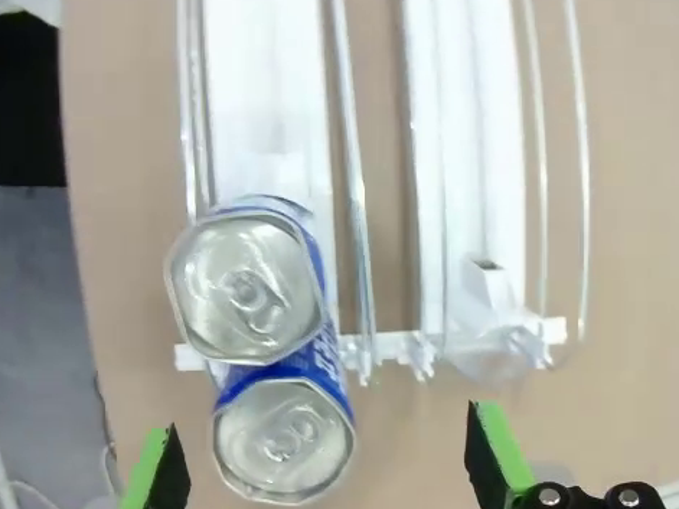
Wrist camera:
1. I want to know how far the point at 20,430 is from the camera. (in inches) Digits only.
48.3
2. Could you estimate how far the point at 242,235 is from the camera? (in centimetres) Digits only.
16.2
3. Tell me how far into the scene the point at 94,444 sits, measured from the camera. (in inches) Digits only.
49.0
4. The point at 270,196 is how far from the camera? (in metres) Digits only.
0.287
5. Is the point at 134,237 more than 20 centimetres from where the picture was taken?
Yes.
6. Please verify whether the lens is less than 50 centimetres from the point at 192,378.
Yes.
